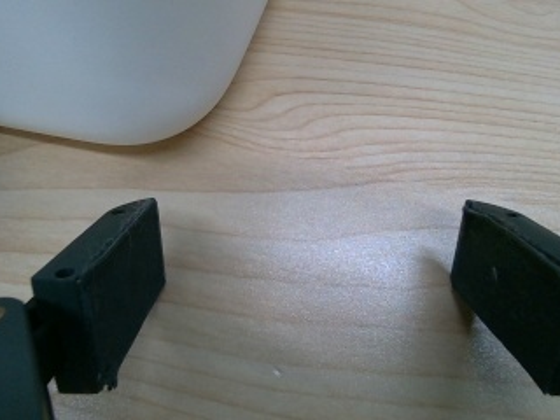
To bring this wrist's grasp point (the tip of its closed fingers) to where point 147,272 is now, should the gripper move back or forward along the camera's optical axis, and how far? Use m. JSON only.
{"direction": "back", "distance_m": 0.031}

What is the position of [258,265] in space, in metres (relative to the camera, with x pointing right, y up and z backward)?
(-0.006, -0.015, -0.104)

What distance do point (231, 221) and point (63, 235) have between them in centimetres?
4.8

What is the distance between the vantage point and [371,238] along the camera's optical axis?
0.356 feet

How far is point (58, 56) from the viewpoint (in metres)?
0.082

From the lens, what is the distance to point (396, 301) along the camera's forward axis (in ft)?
0.329

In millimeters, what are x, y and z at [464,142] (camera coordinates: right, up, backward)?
(60, 22, -124)

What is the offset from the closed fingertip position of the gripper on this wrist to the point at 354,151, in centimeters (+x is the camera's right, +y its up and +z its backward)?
(1.6, 2.5, -1.0)

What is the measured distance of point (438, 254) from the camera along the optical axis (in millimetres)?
106

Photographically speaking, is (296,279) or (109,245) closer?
(109,245)

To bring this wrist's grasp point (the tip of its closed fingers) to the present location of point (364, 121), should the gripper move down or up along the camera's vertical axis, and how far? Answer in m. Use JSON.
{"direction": "up", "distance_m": 0.036}

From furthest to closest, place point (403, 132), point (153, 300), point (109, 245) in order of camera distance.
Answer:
point (403, 132)
point (153, 300)
point (109, 245)

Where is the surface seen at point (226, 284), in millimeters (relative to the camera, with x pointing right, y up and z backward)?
(-14, -20, -102)

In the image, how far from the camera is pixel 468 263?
0.278 feet

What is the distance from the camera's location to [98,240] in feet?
0.229

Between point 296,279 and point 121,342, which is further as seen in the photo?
point 296,279

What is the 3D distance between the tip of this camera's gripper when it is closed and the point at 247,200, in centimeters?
2.0

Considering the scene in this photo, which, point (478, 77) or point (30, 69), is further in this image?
point (478, 77)

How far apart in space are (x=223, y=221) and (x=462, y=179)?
75mm

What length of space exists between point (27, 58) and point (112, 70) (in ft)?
0.060

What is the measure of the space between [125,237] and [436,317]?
78mm

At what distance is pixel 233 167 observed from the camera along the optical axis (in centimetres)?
11.9

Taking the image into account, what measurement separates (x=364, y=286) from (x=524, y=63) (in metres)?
0.109

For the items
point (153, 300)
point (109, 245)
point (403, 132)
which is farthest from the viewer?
point (403, 132)

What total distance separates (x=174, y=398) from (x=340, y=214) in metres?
0.065

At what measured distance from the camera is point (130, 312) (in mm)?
74

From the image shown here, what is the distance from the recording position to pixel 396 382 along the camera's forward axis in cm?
9.1
